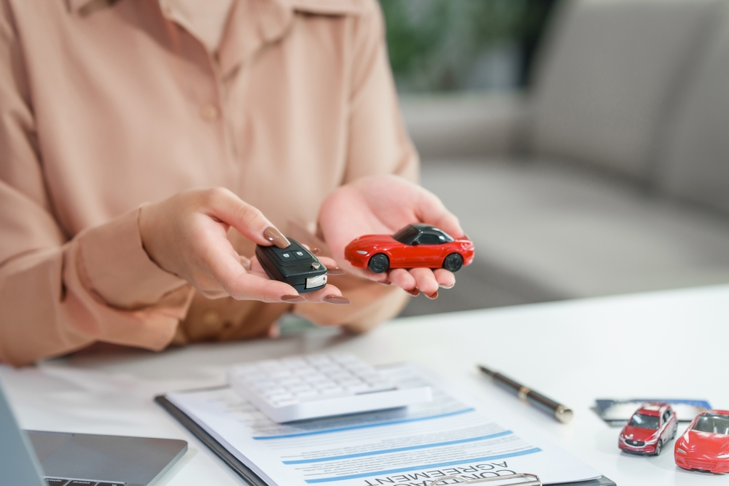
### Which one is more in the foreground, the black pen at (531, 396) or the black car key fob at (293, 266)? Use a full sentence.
The nearer to the camera, of the black pen at (531, 396) and the black car key fob at (293, 266), is the black car key fob.

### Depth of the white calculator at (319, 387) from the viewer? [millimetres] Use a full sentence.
The white calculator at (319, 387) lies at roughly 872 millimetres from the camera.

